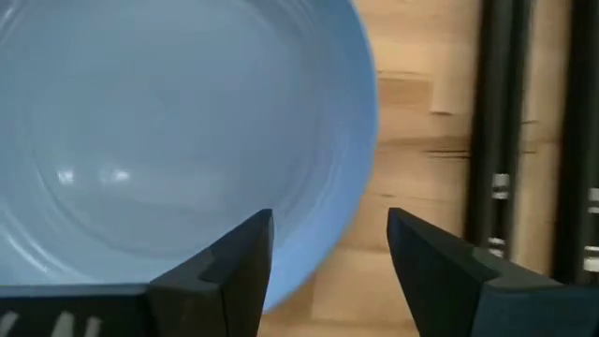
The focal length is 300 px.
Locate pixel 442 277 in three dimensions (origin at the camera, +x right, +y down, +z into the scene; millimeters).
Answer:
(33, 26, 71)

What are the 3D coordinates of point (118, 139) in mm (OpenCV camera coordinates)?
(-119, -19, 193)

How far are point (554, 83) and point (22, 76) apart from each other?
1.109 feet

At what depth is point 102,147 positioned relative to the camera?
0.193 meters

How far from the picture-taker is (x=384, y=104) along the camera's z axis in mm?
192

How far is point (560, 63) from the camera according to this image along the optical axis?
18.8 centimetres

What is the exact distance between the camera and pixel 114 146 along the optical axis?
19.3 cm

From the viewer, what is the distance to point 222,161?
19.2cm

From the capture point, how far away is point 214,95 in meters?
0.194

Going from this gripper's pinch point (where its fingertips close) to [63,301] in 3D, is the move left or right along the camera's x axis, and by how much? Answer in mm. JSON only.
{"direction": "left", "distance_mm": 39}

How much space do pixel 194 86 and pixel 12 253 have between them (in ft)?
0.509

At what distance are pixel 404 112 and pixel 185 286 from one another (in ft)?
0.559

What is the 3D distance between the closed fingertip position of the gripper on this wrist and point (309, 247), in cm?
7.7

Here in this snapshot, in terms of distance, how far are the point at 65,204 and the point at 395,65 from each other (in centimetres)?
22.8

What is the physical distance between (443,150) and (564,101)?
0.079 m

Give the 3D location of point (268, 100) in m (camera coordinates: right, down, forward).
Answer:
(-0.023, -0.043, 0.193)

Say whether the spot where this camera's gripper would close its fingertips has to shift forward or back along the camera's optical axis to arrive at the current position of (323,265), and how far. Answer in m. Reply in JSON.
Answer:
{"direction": "forward", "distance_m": 0.080}

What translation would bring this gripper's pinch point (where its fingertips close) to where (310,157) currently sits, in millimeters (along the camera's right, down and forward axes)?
(-7, -26, 82)

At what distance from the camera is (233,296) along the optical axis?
0.211 ft

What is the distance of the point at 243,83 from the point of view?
19.4 cm

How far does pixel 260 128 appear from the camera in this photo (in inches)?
7.58

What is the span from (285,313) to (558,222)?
173 mm
